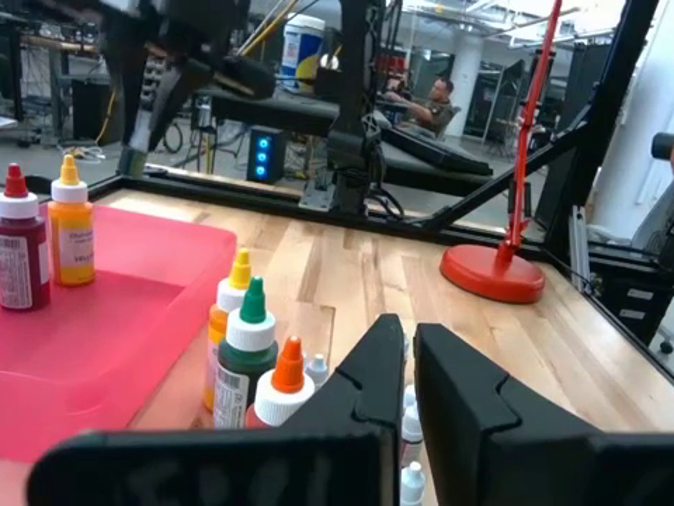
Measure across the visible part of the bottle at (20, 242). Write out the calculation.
Actual size ≈ 12.4 cm
Edges: (13, 163), (26, 307)
Size in the image = √((26 - 13)² + (307 - 163)²) = 145 px
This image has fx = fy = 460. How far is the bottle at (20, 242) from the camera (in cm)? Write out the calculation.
Distance from the camera = focal length · actual size / size in the image = 460 · 12.4 / 145 = 39.3 cm
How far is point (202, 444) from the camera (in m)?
0.035
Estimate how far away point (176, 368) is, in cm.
35.9
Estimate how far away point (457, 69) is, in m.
4.176
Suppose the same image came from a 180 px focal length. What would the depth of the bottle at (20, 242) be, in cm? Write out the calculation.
Distance from the camera = focal length · actual size / size in the image = 180 · 12.4 / 145 = 15.4 cm
